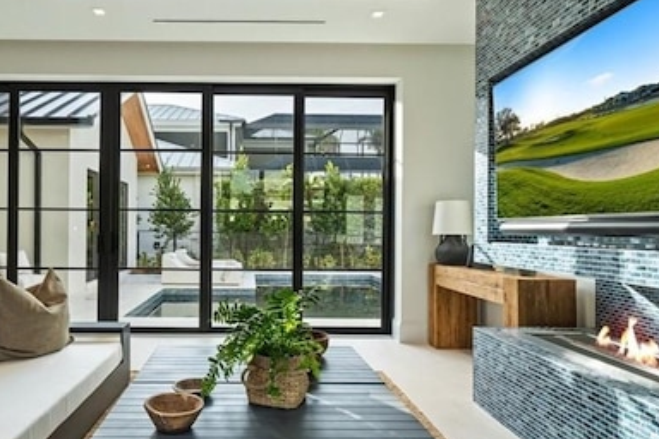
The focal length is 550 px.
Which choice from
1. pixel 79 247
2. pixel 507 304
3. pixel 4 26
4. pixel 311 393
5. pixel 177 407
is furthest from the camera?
pixel 79 247

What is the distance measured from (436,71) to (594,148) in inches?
119

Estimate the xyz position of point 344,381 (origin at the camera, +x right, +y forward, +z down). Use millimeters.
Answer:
(57, 2532, 746)

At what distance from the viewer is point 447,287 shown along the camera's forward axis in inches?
202

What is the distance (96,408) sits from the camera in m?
2.84

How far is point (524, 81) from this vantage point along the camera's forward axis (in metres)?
3.37

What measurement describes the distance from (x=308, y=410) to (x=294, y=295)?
47cm

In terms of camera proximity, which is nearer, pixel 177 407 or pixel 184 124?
pixel 177 407

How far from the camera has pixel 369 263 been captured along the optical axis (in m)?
5.82

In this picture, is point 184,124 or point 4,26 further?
point 184,124

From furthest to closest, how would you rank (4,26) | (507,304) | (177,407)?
(4,26) → (507,304) → (177,407)

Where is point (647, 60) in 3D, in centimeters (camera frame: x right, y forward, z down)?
(127, 242, -64)

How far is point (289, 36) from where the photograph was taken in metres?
5.05

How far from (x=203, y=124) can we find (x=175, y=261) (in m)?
1.46

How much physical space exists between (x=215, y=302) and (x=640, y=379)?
405 centimetres

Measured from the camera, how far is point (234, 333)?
2245 millimetres

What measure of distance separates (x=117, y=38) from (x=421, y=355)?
159 inches

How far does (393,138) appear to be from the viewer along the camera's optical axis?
580 cm

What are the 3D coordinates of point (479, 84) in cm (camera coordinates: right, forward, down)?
(101, 394, -92)

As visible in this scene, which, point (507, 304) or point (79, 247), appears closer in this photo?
point (507, 304)

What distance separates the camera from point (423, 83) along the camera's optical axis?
5.52 meters

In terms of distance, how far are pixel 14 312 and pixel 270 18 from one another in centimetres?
307

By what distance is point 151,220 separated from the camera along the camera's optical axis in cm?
550
